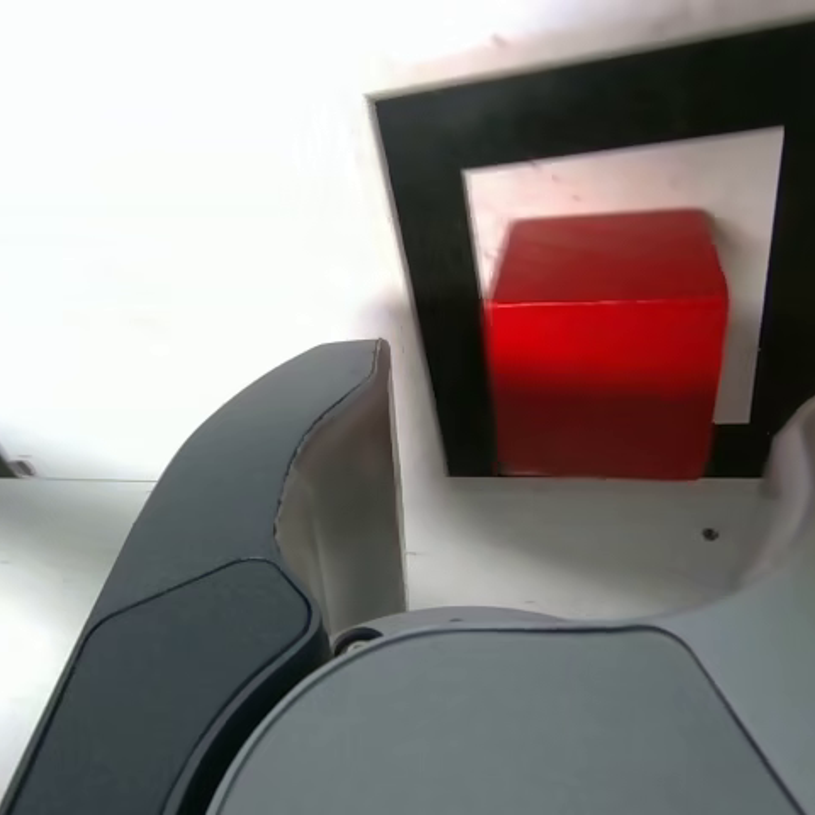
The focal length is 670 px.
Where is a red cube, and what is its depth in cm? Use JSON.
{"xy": [605, 304], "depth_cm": 11.0}
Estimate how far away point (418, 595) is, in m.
0.237
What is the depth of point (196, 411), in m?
0.209
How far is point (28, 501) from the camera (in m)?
0.263
